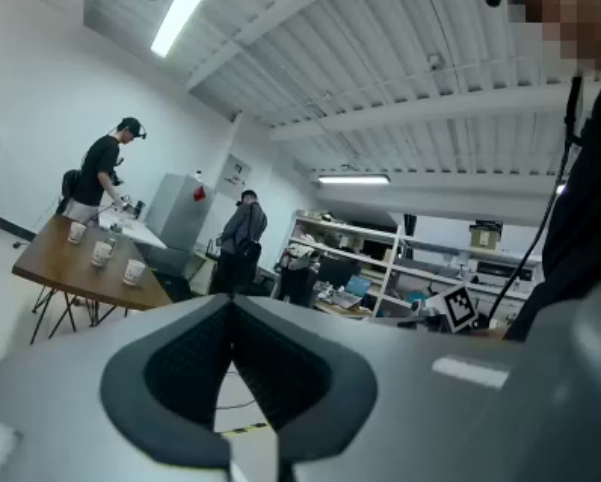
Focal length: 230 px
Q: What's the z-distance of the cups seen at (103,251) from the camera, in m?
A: 0.722 m
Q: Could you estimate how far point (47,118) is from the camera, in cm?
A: 118.9 cm
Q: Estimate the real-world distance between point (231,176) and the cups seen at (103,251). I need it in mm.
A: 2578 mm
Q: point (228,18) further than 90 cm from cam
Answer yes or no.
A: yes
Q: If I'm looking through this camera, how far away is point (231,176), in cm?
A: 308.3 cm
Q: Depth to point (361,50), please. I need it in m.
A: 1.583 m
